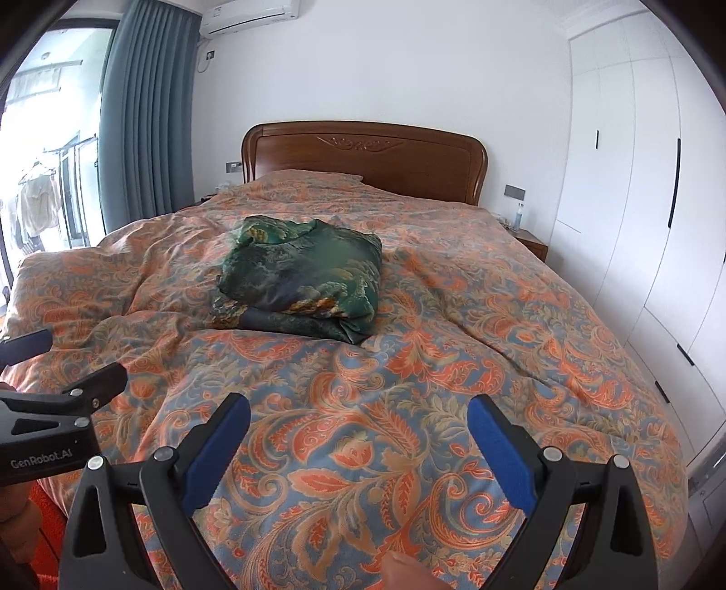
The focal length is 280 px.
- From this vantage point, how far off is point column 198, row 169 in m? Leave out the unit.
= 1.802
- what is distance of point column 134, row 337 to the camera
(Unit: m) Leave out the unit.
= 0.359
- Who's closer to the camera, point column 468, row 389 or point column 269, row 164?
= point column 468, row 389
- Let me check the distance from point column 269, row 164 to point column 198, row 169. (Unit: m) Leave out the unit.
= 0.733
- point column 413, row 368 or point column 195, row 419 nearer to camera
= point column 195, row 419
